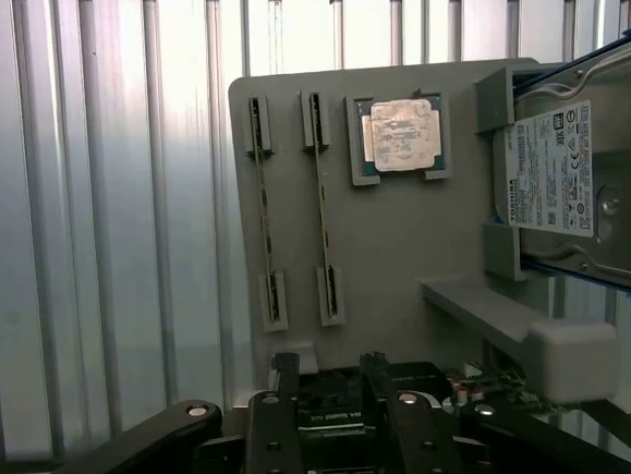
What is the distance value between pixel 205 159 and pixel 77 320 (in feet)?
0.455

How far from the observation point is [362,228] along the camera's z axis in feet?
0.935

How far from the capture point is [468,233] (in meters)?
0.291

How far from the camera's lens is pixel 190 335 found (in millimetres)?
291

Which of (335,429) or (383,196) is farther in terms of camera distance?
(383,196)

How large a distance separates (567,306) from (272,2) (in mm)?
296

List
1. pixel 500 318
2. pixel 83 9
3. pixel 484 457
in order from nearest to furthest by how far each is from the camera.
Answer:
pixel 484 457, pixel 500 318, pixel 83 9

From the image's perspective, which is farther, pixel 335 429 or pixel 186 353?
pixel 186 353

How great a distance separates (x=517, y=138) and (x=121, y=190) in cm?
24.9

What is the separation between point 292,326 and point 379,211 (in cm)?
9.5

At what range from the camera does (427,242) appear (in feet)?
0.950

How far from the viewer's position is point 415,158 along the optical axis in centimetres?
27.1

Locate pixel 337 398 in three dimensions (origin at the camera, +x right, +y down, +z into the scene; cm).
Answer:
(1.2, 8.7, 23.0)

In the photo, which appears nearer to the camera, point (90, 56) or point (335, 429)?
point (335, 429)

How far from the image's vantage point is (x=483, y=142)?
11.27 inches

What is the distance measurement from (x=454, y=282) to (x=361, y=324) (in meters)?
0.068

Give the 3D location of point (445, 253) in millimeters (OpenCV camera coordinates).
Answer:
(88, 11, 291)

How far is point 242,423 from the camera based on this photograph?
0.345 ft

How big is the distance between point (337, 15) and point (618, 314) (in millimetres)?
294

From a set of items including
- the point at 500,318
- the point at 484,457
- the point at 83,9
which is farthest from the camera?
the point at 83,9

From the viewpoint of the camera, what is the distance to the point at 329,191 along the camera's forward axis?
28.1 centimetres

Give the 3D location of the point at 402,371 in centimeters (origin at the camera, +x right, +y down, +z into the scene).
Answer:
(5.3, 8.1, 25.9)

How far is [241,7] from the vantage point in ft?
0.906
